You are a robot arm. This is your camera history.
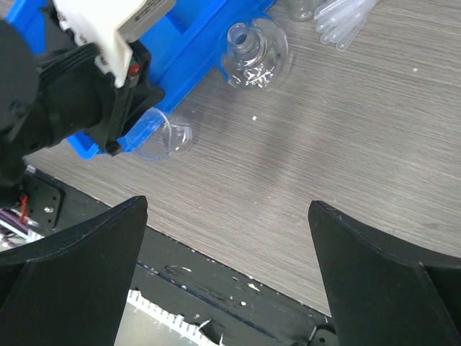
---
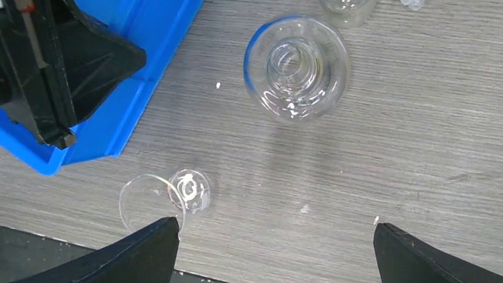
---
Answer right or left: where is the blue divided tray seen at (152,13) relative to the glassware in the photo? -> left
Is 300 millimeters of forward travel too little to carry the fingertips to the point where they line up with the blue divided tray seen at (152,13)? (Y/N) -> N
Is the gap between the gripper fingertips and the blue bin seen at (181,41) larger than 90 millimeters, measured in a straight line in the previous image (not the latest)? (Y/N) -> Y
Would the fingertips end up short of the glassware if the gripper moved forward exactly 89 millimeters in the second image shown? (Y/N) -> Y
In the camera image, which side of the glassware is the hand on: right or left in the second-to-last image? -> left
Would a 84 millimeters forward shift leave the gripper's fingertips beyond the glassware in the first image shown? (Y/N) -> N
